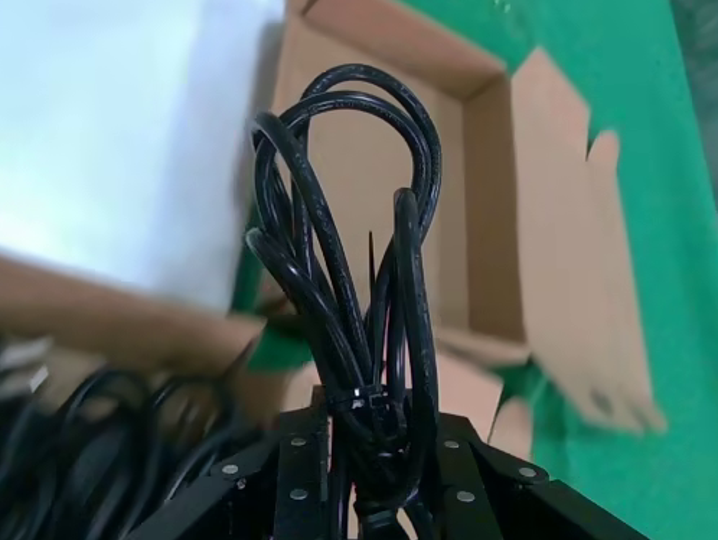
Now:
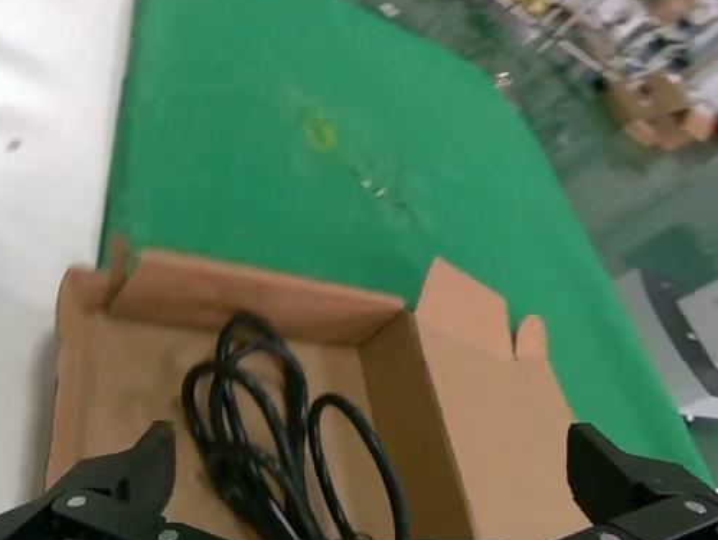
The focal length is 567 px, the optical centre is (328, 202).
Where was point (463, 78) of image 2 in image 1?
out of view
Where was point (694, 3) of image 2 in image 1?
out of view
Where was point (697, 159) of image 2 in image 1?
out of view
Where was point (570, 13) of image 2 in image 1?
out of view
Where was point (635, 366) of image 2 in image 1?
[696, 210]
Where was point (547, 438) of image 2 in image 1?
[594, 216]
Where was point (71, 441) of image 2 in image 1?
[285, 65]
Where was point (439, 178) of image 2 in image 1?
[562, 14]
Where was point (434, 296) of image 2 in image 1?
[530, 75]
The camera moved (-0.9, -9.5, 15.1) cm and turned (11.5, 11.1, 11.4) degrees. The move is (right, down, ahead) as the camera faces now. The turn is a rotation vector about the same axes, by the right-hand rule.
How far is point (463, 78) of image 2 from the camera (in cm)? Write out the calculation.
In image 1: out of view, so can't triangulate
Depth by eye ~ 81.8 cm
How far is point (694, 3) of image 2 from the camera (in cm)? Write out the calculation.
In image 1: out of view, so can't triangulate
Depth by eye ~ 427.6 cm
